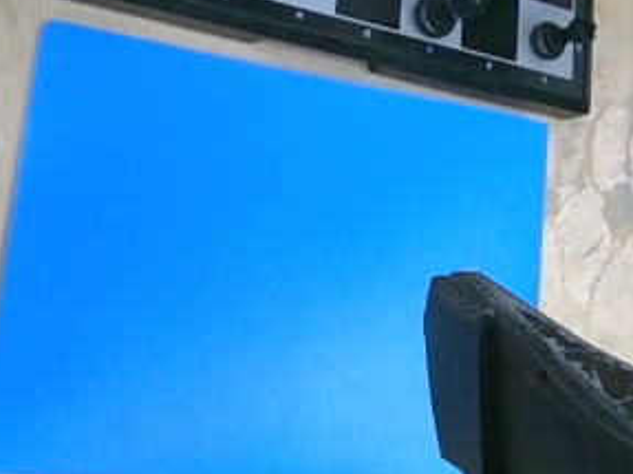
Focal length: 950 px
Q: I want to know how far the spot at pixel (362,168) is from the camera. In centimetres, please. Round it.
A: 39 centimeters.
Q: Taking depth into account, what's the distance between the spot at pixel (303,80) and the spot at pixel (100,168) (centimetres)? Round it.
A: 9 centimeters.
Q: Checking: how far is the spot at pixel (100,168) from my camera right now (centimetres)? Round it.
A: 34 centimeters.
Q: Along the viewing direction, how far away is the spot at pixel (393,243) (centimetres)? Round it.
A: 40 centimeters.
Q: is the spot at pixel (303,80) closer than 29 centimeters to the camera
(Y/N)
A: N.
